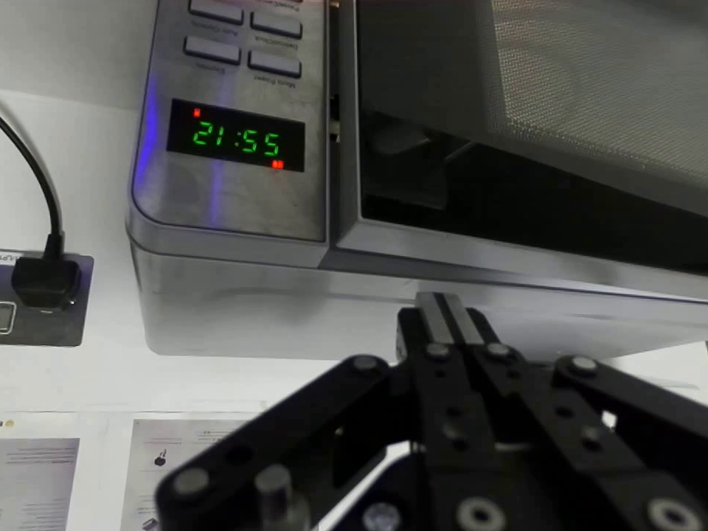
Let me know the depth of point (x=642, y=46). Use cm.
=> 30.3 centimetres.
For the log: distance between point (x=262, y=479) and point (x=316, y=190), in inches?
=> 5.6 inches.
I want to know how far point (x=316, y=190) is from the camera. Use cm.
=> 21.0 centimetres.
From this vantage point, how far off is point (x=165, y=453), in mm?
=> 438 millimetres.
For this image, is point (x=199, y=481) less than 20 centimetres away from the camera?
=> Yes.
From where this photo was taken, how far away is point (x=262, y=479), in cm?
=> 8.6 centimetres.
